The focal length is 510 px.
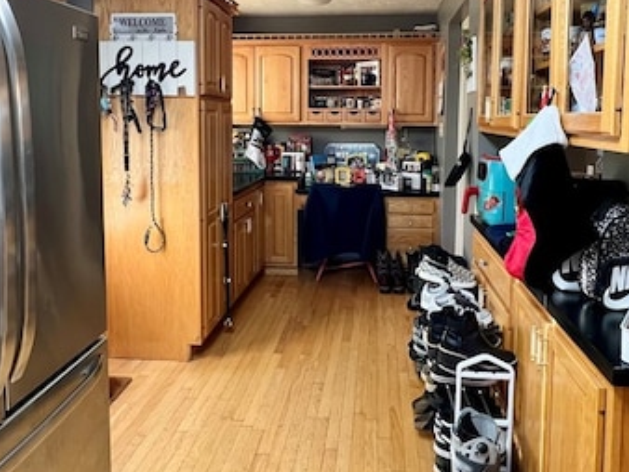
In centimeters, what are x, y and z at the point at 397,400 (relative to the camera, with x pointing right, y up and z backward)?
(43, -79, -270)

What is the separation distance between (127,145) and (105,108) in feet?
0.78

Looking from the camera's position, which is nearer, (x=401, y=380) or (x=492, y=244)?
(x=492, y=244)

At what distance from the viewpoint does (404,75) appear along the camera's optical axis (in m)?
4.54

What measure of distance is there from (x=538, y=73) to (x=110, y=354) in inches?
110

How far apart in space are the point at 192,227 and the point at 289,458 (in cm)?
133

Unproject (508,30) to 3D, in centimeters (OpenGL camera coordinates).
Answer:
(86, 91, -208)

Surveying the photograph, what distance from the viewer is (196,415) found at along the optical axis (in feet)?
8.66

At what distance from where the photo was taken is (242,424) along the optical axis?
100 inches

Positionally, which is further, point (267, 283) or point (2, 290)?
point (267, 283)

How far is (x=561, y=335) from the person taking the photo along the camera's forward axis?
1436 millimetres

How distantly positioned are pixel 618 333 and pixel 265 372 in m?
2.07

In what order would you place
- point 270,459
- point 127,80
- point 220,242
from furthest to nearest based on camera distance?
point 220,242, point 127,80, point 270,459

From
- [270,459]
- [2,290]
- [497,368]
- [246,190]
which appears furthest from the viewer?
[246,190]

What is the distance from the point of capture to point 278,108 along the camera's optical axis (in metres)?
4.81

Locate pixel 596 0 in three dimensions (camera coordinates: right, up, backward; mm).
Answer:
(792, 658, -1297)

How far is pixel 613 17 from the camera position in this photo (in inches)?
42.0

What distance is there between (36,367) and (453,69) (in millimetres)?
3492

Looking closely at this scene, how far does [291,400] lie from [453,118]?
2402 millimetres

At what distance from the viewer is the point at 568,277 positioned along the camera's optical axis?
5.20 ft

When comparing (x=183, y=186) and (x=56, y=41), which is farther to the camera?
(x=183, y=186)

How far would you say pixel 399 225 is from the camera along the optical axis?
14.8 ft

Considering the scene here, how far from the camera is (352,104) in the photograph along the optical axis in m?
4.75
